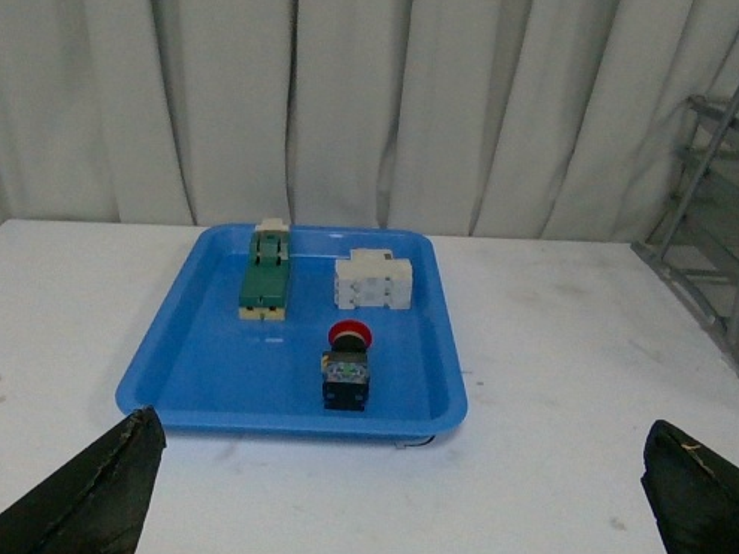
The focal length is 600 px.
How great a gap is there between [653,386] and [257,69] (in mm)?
494

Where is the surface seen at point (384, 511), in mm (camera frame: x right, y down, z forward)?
(10, 155, 392)

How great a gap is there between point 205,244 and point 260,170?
4.60 inches

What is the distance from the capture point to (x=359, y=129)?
26.21 inches

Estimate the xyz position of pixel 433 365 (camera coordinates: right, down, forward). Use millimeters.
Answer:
(54, 75, 507)

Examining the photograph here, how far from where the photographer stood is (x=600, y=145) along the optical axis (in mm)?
683

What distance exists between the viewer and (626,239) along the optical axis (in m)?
0.767

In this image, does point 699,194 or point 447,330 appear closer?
point 447,330

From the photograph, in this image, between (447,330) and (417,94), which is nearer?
(447,330)

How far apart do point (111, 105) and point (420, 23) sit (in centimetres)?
34.3

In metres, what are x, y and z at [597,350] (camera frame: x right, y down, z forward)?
(0.214, 0.069, 0.568)

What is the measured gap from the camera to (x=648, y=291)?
0.668 m

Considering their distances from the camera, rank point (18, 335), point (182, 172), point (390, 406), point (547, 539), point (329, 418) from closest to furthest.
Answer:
1. point (547, 539)
2. point (329, 418)
3. point (390, 406)
4. point (18, 335)
5. point (182, 172)

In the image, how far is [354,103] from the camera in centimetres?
64.9

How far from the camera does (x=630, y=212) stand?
2.438ft

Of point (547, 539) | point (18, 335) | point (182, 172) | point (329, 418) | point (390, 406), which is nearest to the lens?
point (547, 539)

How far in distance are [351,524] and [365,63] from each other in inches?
17.77

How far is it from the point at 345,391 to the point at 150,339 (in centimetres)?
17.1

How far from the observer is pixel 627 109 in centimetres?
65.9

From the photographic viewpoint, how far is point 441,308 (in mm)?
562

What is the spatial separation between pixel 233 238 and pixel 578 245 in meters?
0.425

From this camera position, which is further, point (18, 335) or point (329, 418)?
point (18, 335)

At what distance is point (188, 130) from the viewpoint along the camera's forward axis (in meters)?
0.666
